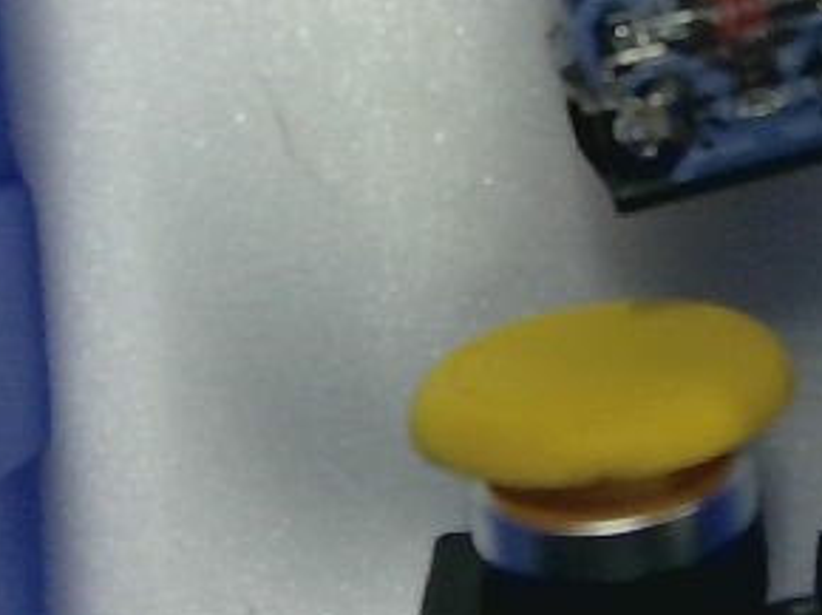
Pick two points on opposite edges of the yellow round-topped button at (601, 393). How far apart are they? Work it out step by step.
Physical size ≈ 4.2 cm
Edge pixels: (413, 415), (790, 373)
Size in pixels = √((790 − 413)² + (415 − 373)²) = 379 px
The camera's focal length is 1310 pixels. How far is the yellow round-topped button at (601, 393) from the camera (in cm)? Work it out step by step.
Distance = focal length × physical size / size in pixels = 1310 × 4.2 / 379 = 14.5 cm
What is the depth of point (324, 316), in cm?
17.2
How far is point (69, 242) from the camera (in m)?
0.170
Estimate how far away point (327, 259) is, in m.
0.171
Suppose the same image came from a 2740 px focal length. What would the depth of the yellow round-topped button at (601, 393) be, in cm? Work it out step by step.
Distance = focal length × physical size / size in pixels = 2740 × 4.2 / 379 = 30.4 cm
